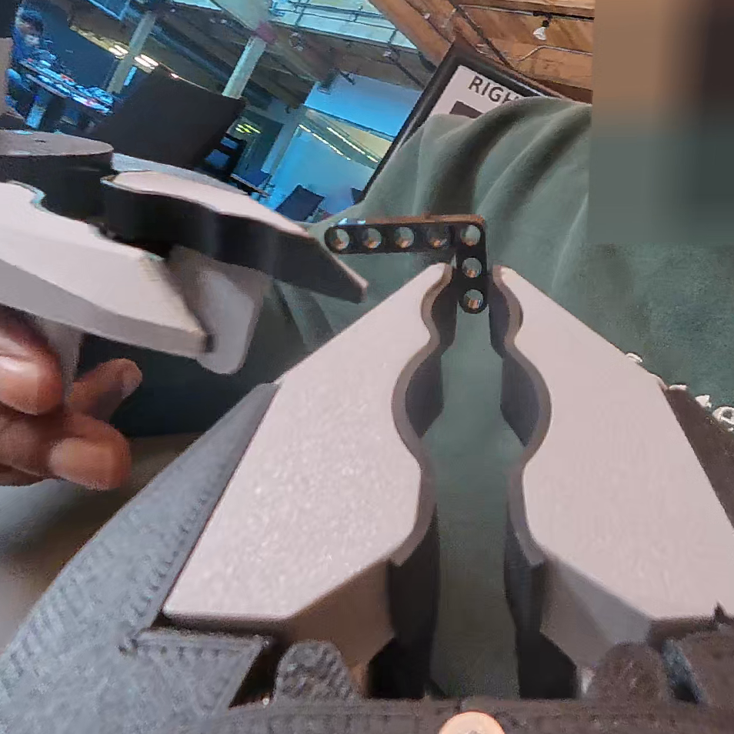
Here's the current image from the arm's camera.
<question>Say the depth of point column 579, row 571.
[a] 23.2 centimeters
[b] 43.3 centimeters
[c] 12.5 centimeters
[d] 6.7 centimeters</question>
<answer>d</answer>
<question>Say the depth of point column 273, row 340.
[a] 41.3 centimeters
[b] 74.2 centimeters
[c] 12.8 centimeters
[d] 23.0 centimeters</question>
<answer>a</answer>
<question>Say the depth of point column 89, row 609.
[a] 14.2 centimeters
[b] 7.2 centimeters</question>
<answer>b</answer>
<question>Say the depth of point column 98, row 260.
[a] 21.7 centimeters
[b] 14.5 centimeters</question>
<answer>b</answer>
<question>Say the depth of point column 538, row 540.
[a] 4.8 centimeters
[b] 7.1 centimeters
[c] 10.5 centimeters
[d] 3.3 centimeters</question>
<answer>b</answer>
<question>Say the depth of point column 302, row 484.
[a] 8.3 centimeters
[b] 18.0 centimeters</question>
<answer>a</answer>
